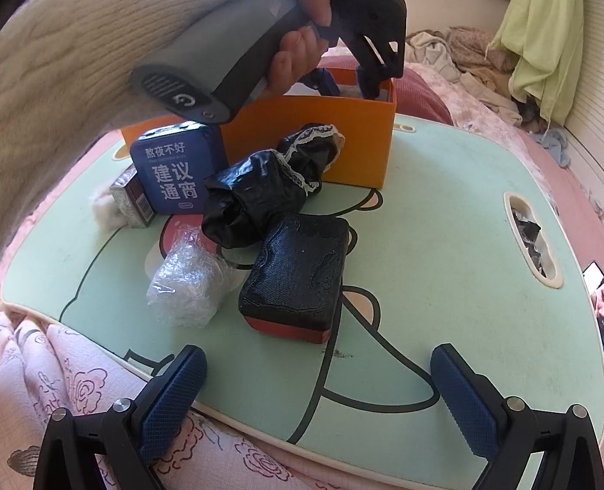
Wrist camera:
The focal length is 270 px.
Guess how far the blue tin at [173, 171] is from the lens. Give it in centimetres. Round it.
15

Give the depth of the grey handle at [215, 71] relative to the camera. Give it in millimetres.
63

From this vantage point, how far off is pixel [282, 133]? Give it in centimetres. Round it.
17

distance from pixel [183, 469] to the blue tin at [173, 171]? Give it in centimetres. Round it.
16

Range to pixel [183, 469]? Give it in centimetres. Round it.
6

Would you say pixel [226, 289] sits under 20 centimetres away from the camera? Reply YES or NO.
YES

